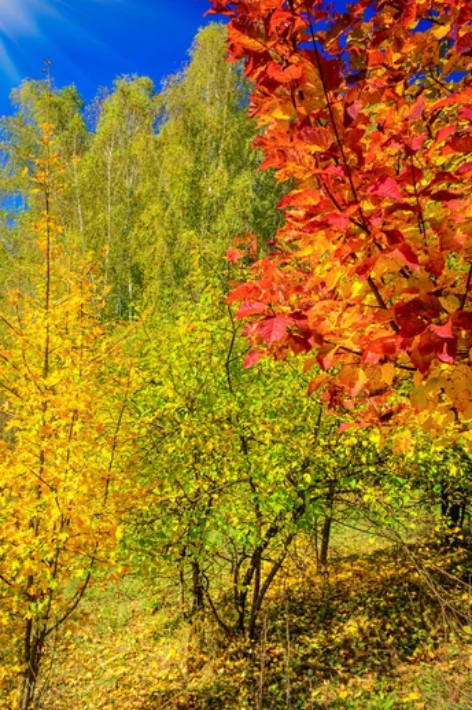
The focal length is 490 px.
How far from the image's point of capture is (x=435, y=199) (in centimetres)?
125

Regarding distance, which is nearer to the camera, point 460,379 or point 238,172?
point 460,379

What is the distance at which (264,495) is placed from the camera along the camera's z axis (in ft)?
14.8

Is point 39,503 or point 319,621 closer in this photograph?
point 39,503

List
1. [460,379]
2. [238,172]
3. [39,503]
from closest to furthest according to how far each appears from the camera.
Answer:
[460,379] → [39,503] → [238,172]

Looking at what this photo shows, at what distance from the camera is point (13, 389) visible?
14.4 feet

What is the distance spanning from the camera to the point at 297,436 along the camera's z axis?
4925 mm

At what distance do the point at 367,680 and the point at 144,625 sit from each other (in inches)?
137

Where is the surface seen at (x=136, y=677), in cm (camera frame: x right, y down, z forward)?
(-121, 392, 597)

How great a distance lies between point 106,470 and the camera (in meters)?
3.99

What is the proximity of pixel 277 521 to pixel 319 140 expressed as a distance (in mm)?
4390

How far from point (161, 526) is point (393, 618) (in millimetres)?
3682

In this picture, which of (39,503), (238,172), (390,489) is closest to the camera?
(39,503)

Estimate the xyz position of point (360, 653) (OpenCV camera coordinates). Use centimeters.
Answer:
(146, 349, 584)

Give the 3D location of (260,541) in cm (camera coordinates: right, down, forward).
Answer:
(25, 193, 509)

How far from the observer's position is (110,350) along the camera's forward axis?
4514 millimetres

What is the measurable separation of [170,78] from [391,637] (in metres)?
23.2

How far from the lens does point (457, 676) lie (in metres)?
4.89

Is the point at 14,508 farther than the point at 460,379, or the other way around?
the point at 14,508

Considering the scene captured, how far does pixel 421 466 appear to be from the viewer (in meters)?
5.29

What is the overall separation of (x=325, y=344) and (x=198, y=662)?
596cm

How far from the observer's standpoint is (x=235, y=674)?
5537mm

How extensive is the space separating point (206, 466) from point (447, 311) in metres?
4.01
